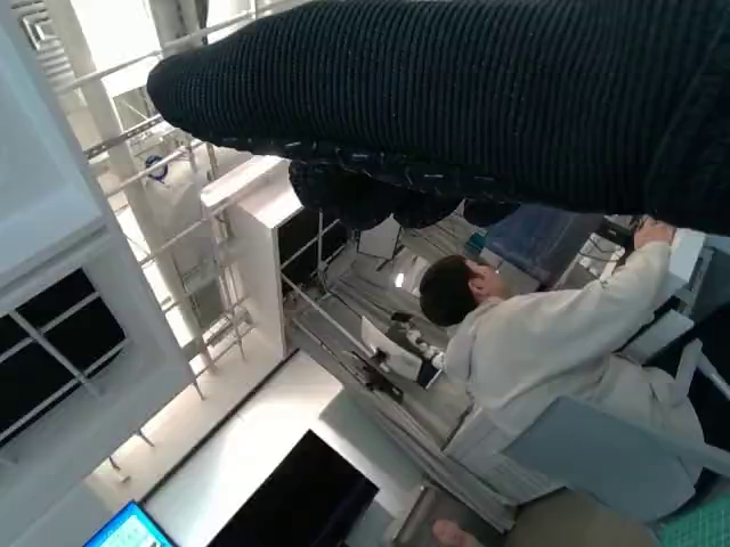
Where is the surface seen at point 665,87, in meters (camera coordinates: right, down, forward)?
(0.035, -0.021, 0.053)

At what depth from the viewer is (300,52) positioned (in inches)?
2.85

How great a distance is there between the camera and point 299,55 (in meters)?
0.073

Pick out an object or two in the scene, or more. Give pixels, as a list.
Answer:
- person (548,342)

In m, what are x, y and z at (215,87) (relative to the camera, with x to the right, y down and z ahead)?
(-0.026, -0.033, 0.081)

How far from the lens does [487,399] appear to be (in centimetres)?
109.3

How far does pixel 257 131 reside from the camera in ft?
0.267

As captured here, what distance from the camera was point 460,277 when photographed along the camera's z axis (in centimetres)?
121.4

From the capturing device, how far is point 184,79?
8.4cm

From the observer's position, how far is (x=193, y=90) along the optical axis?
3.29 inches

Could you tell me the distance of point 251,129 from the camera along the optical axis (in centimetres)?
8.1
